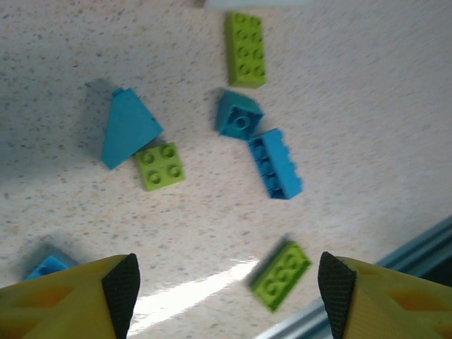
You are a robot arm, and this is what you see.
1. If objects in the photo were listed from top to bottom, which of the long green brick at (246, 49) or the blue sloped brick at (127, 128) would come later?
the blue sloped brick
2. Which side edge of the image, left or right, would the blue sloped brick at (127, 128) reach first if pushed sideways along the shortest route out?
left
3. Counting sideways only, which of the long blue brick at (275, 164) or the small green brick at (160, 166) sits farther from the left side of the frame?
the long blue brick
4. To nest the small green brick at (160, 166) onto the long blue brick at (275, 164), which horizontal direction must the small green brick at (160, 166) move as the camera sees it: right or left?
right
5. Which sideways error, right or left from the camera's view, does the gripper have when the blue sloped brick at (127, 128) is the reference?
right
6. From the camera's view, if the gripper moved a little rightward, would the space between it and the blurred green brick at (280, 274) get larger or smaller?
smaller
